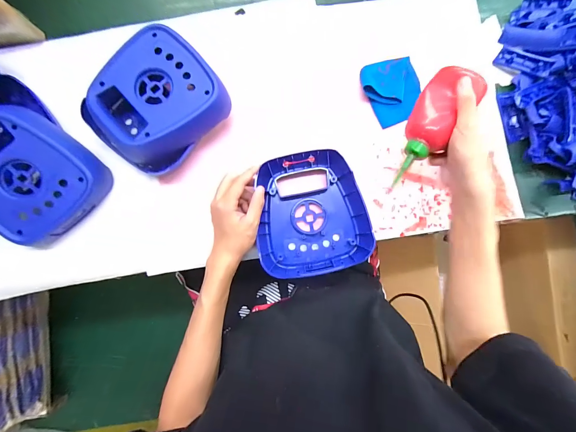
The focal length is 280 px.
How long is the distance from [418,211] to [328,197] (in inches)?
5.78

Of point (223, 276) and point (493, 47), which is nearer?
point (223, 276)

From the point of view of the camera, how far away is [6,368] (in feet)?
3.03

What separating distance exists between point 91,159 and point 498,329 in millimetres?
600

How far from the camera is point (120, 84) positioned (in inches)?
15.40

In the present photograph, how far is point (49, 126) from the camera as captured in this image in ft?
1.33

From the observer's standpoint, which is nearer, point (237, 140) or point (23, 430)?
point (237, 140)

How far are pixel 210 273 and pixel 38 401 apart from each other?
1.20 m

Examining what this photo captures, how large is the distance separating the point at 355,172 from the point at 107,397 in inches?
62.18

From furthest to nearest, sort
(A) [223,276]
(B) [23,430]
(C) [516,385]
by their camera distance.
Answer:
1. (B) [23,430]
2. (A) [223,276]
3. (C) [516,385]

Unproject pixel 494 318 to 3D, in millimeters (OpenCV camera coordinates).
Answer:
(247, 122, 332)

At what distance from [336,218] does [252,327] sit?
20.8 centimetres

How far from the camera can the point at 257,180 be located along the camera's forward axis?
0.40m

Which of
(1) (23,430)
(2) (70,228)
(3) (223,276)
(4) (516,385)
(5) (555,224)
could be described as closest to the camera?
(4) (516,385)

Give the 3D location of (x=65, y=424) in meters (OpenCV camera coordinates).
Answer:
(-0.937, 0.880, 1.170)

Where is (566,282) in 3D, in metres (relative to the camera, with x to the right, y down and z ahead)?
(0.907, 0.216, 0.904)

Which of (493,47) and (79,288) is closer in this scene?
(493,47)

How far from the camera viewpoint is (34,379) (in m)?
1.03

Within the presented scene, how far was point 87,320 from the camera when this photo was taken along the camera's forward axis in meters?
1.25

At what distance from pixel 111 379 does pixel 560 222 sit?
1920 millimetres

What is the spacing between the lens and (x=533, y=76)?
453 millimetres

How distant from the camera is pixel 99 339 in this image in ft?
4.23

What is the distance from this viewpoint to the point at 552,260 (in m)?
0.90
